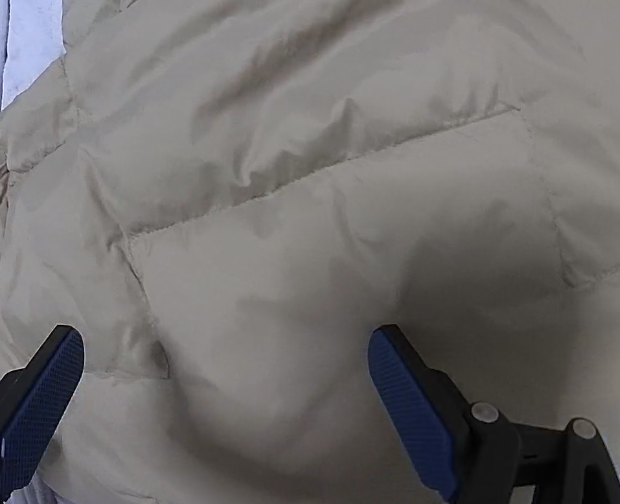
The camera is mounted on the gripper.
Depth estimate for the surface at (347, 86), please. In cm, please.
11.1 centimeters or so.

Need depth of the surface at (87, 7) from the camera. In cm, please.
Depth: 17.1 centimeters.

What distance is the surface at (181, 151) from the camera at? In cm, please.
About 12.1 centimeters from the camera.

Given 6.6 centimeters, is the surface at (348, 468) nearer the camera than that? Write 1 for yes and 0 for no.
0

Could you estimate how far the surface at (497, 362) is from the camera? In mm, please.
Its depth is about 109 millimeters.

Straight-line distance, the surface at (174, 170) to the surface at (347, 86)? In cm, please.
The distance is about 6.2 centimeters.

